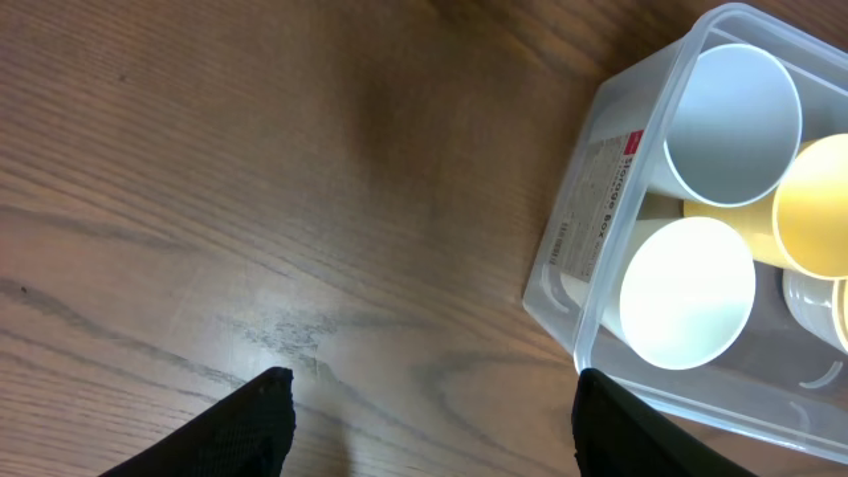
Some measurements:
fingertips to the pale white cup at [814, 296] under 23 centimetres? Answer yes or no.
No.

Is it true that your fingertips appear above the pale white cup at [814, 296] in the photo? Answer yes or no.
No.

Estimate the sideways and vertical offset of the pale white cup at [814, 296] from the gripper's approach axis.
Right by 0.259 metres, down by 0.086 metres.

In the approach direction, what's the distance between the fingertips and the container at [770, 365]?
About 0.188 metres.

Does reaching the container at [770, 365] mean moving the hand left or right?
Right.

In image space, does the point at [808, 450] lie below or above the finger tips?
Below.

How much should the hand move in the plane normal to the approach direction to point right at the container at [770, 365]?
Right by 0.271 metres, down by 0.163 metres.

